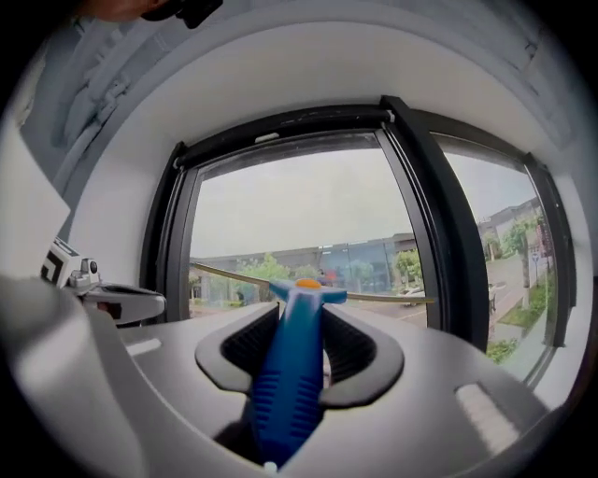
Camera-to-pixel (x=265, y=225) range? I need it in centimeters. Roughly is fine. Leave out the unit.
43
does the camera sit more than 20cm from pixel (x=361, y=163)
Yes.
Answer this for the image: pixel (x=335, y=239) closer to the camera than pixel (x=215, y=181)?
Yes.
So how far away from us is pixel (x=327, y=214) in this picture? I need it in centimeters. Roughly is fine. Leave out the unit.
41
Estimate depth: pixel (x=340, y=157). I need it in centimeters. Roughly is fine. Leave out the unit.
45
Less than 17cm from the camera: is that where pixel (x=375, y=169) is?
No.
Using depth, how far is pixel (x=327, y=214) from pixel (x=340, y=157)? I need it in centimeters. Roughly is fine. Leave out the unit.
23
